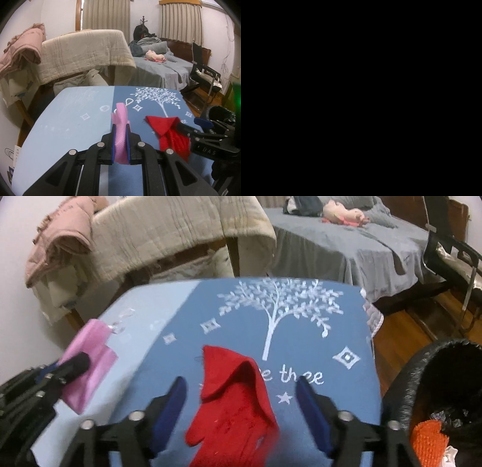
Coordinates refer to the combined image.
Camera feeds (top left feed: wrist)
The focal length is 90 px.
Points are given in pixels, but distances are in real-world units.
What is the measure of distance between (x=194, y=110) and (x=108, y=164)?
4.670 feet

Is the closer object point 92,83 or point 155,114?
point 155,114

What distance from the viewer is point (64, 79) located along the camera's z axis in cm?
174.3

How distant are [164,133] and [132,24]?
323.8 cm

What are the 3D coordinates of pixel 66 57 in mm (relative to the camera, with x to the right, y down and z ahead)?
(-328, -276, 444)

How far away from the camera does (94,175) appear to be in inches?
1.60

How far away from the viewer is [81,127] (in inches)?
8.99

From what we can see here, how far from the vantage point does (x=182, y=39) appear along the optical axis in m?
1.705

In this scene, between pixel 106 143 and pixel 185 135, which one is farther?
pixel 185 135

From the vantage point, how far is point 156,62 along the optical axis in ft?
3.326

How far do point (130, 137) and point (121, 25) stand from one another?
2.993 metres

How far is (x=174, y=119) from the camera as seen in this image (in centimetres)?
19.7

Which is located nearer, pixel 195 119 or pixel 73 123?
pixel 195 119

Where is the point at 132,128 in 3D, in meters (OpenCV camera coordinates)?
(0.032, 0.066, 0.230)

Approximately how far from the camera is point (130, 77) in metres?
0.692

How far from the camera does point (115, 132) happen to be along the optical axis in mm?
102

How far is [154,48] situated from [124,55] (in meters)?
1.160

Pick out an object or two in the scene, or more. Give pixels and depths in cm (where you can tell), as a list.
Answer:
- red glove (164,125): 21.1 cm
- pink mesh face mask (120,117)
- blue table (67,120): 24.4 cm
